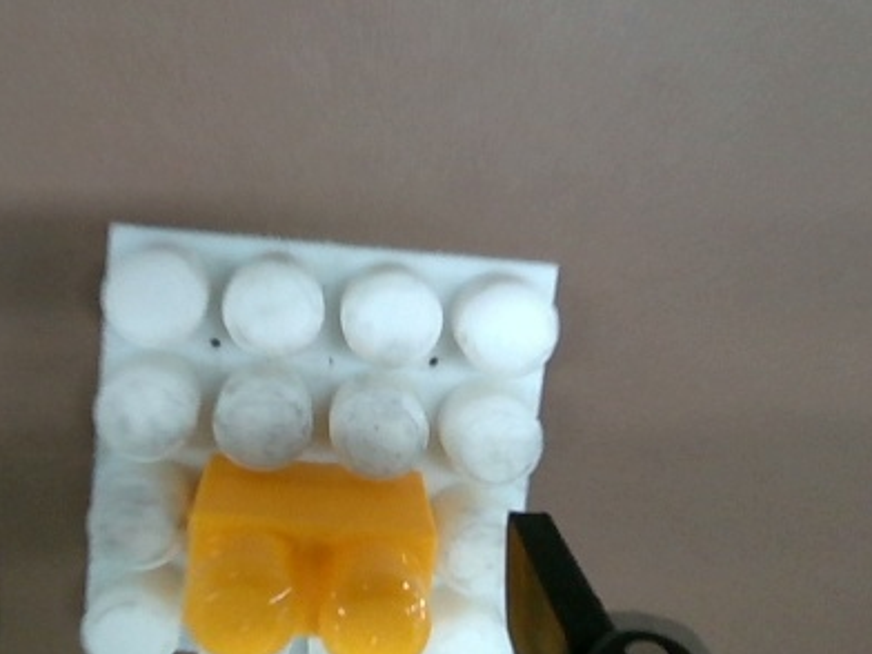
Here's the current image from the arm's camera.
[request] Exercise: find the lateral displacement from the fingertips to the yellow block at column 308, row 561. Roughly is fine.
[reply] It's 1 cm right.
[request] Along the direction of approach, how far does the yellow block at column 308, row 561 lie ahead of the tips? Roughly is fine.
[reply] 3 cm.
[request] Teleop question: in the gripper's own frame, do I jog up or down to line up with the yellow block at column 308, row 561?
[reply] The gripper should go down.
